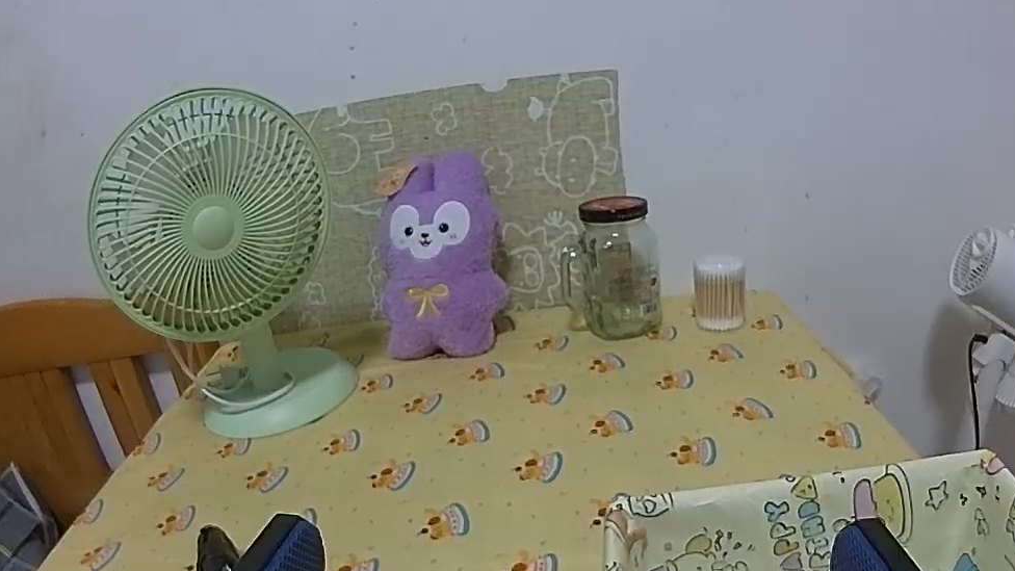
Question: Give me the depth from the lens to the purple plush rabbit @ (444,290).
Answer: approx. 26 in

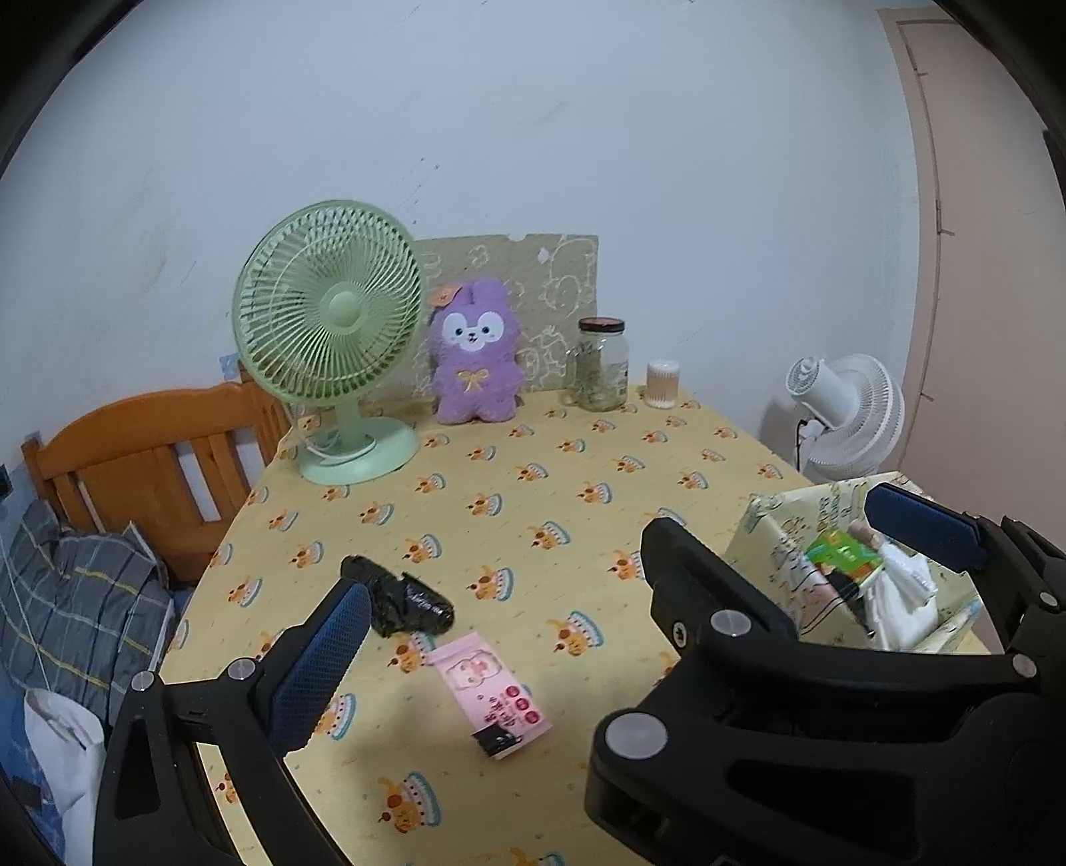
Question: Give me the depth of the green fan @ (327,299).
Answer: approx. 13 in

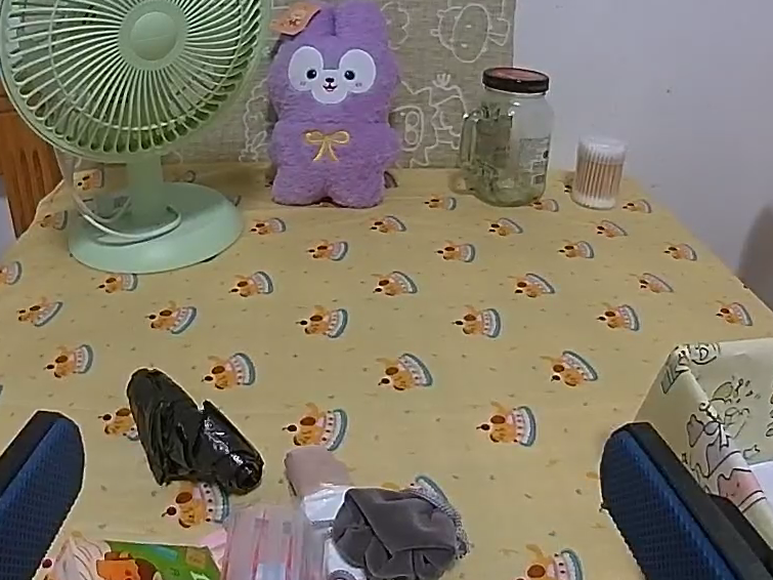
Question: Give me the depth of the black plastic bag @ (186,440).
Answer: approx. 12 in

